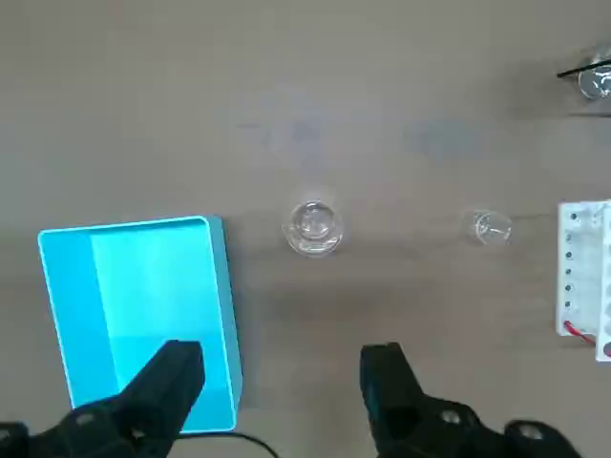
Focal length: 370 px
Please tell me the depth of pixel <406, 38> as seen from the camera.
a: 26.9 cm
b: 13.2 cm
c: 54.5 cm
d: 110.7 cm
c: 54.5 cm
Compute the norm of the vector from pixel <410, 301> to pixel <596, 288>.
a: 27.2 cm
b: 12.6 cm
a: 27.2 cm
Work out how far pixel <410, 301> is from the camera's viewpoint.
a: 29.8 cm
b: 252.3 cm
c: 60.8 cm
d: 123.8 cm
c: 60.8 cm
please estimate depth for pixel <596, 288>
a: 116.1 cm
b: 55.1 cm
b: 55.1 cm
